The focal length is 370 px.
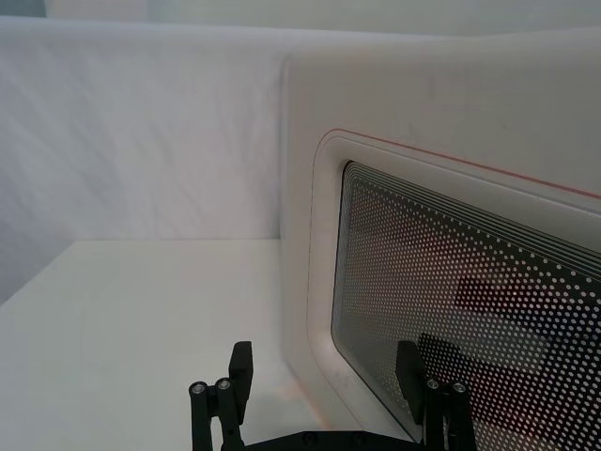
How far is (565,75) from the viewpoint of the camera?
9.6 cm

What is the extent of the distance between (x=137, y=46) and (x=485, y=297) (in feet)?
1.576

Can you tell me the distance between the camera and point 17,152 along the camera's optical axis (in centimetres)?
48.7

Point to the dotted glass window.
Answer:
(460, 283)

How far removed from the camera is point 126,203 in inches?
21.07

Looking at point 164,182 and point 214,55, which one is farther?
point 164,182

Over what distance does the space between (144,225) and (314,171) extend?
40.5cm

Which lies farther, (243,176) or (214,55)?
(243,176)

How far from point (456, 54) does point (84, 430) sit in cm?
32.8

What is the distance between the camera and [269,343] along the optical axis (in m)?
0.360

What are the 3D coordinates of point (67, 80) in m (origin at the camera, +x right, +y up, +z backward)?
(-0.294, 0.181, -0.458)

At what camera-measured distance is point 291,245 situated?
26.4 cm

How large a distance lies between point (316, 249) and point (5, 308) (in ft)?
1.188

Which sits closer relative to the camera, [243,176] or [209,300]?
[209,300]

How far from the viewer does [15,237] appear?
534mm

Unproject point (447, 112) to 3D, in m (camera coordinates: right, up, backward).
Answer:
(0.051, 0.040, -0.132)

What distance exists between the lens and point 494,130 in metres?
0.116

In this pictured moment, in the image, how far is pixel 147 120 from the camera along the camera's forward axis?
491mm
